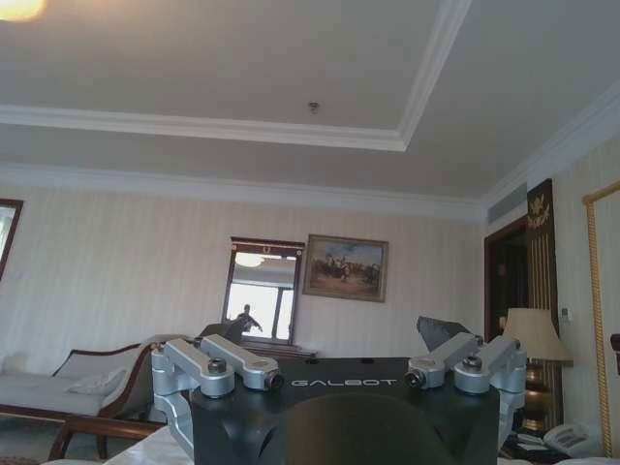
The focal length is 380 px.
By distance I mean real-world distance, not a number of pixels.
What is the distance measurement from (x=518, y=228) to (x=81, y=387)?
370.5cm

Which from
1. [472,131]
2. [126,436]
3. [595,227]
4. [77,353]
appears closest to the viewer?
[126,436]

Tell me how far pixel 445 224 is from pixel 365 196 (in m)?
0.847

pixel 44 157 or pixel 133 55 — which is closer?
pixel 133 55

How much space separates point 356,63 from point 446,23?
55.8cm

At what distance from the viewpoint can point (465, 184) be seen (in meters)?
3.526

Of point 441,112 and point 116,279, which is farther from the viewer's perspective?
point 116,279

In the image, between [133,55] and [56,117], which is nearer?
[133,55]

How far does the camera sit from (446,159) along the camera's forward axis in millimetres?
3072

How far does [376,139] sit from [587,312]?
1.813 m

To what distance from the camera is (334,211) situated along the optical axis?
3.914 m

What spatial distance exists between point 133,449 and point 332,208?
2939 mm

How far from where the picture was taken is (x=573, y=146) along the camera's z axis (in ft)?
8.058

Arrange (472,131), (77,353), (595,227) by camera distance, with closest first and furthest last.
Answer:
(595,227), (472,131), (77,353)

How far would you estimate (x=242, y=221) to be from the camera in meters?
3.918

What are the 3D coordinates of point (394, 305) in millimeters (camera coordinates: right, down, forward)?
(803, 662, 3679)

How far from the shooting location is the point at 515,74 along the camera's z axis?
2048mm

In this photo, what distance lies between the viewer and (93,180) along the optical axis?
4.062 meters

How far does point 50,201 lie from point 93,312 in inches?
51.70

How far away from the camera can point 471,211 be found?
12.678ft

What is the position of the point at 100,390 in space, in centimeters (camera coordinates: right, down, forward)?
(-163.6, 119.5, 293.7)

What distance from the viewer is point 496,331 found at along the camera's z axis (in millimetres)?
3424

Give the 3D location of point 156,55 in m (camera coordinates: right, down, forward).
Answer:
(-0.950, -1.112, 2.329)
